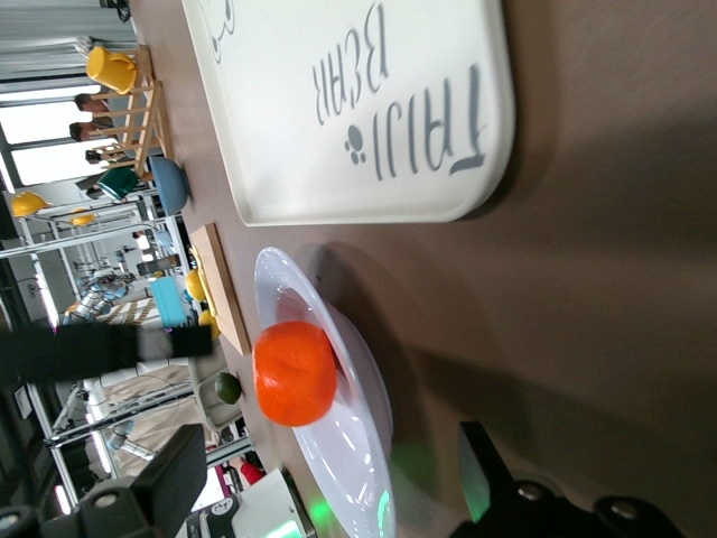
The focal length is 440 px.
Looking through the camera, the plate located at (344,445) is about 341 mm away.
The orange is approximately 53 mm in width.
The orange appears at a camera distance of 273 mm.
